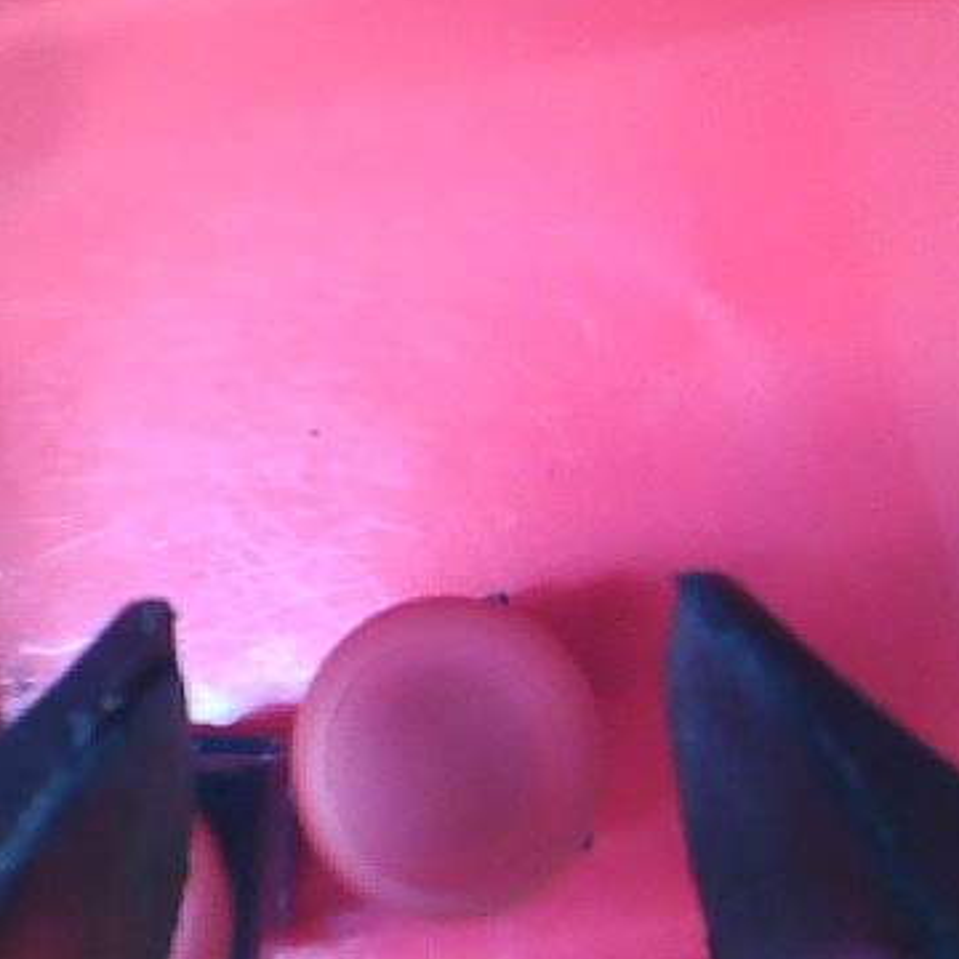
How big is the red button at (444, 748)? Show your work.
True size ≈ 3.7 cm
Opposite edges: (444, 598), (444, 917)
Size in pixels = 917 - 598 = 319 px
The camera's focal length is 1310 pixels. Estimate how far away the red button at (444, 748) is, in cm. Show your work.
Distance from the camera = focal length * true size / size in pixels = 1310 * 3.7 / 319 = 15.2 cm
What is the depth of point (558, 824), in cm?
15.7
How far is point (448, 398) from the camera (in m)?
0.247
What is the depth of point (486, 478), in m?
0.244
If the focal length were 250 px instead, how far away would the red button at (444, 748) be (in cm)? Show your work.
Distance from the camera = focal length * true size / size in pixels = 250 * 3.7 / 319 = 2.9 cm
